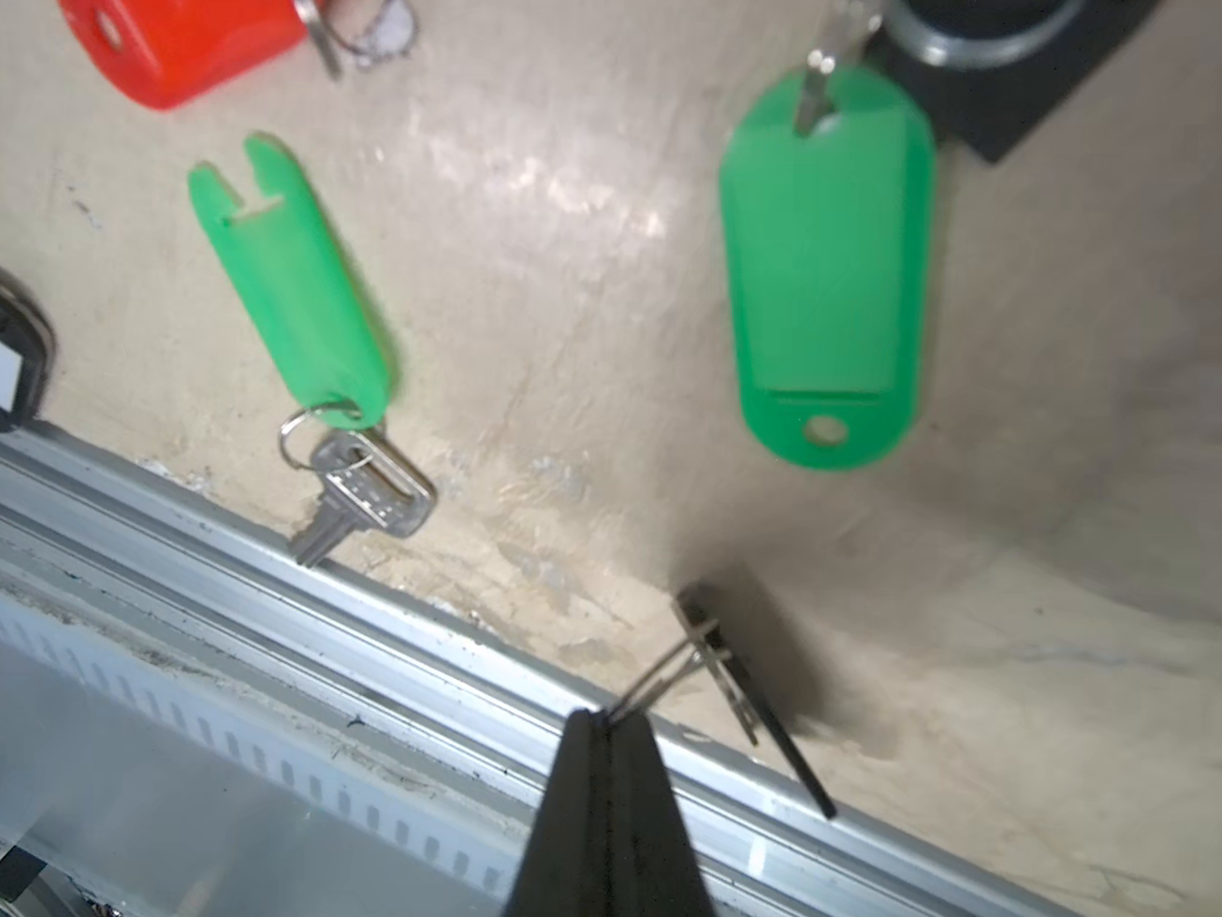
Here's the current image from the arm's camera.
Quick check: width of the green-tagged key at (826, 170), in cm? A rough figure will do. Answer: 2
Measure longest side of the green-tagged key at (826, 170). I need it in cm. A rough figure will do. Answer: 5
